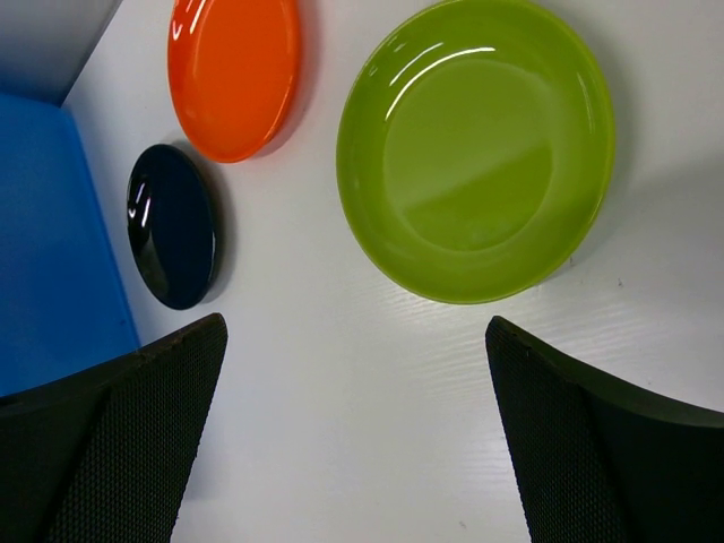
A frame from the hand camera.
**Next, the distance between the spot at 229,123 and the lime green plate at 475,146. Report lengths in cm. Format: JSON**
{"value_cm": 20}

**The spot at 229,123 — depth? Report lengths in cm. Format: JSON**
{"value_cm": 34}

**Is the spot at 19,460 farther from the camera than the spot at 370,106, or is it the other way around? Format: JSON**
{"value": "spot at 370,106"}

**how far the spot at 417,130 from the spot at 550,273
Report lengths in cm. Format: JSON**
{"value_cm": 10}

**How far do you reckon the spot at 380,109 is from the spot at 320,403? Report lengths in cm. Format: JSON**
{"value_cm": 21}

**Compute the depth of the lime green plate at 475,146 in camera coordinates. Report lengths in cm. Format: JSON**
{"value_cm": 23}

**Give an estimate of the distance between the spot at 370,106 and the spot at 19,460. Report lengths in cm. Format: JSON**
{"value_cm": 23}

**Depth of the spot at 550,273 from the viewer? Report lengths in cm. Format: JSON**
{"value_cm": 20}

